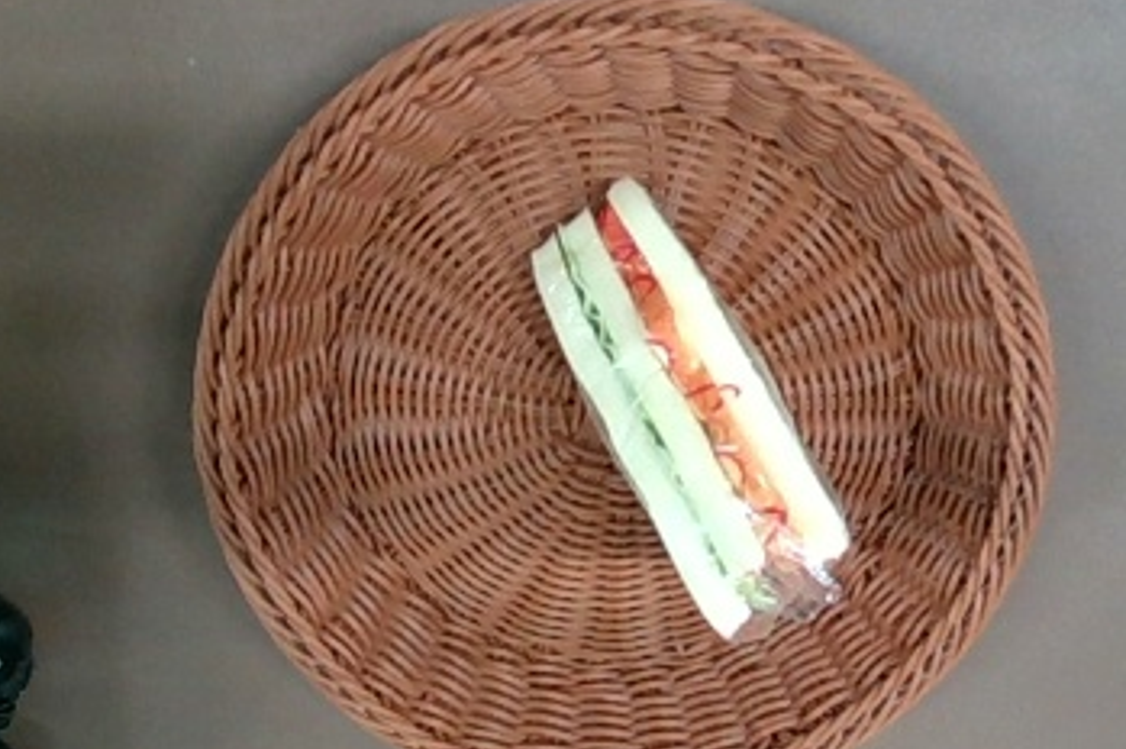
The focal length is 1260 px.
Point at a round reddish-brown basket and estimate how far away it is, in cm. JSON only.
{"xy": [369, 511], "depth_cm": 48.2}
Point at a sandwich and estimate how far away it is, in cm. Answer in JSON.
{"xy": [688, 408], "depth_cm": 38.0}
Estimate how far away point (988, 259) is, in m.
0.396
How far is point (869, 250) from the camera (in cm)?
44.4
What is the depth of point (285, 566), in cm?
45.3
